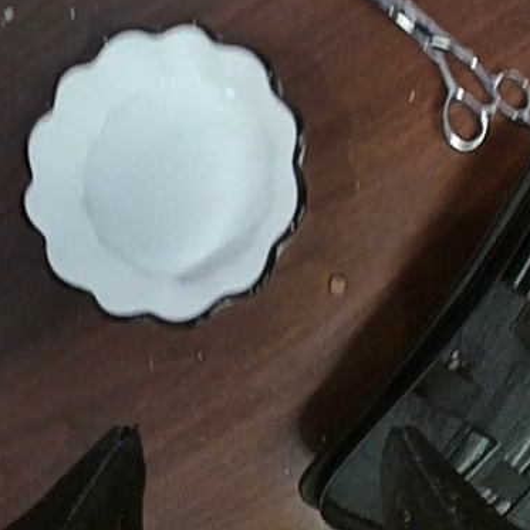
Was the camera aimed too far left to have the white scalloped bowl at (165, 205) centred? No
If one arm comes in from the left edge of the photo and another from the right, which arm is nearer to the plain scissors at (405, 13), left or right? Right
